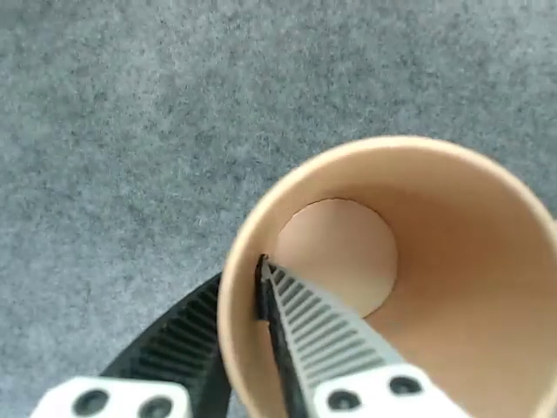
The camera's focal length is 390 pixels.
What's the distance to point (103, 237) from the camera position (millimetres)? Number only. 176
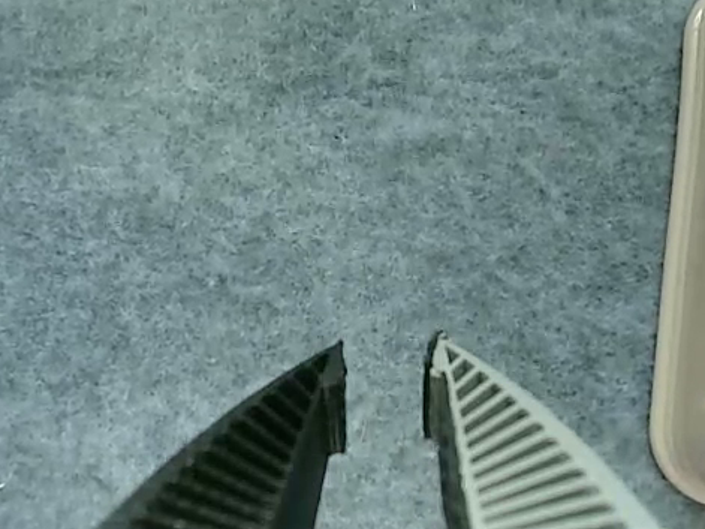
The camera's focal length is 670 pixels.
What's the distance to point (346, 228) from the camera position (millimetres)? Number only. 192
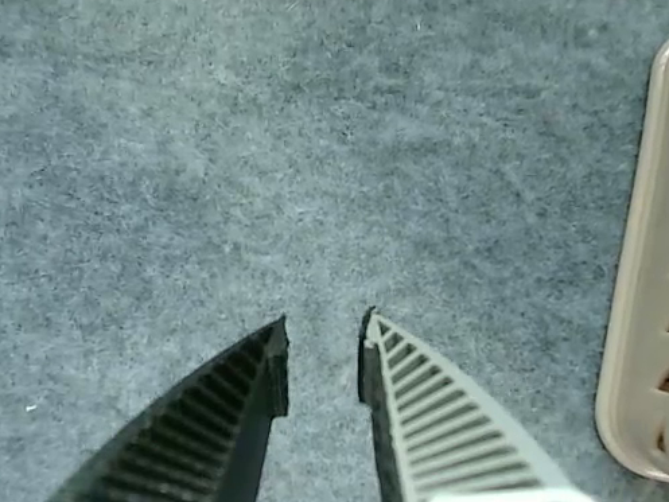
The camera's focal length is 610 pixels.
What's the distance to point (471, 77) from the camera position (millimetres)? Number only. 203
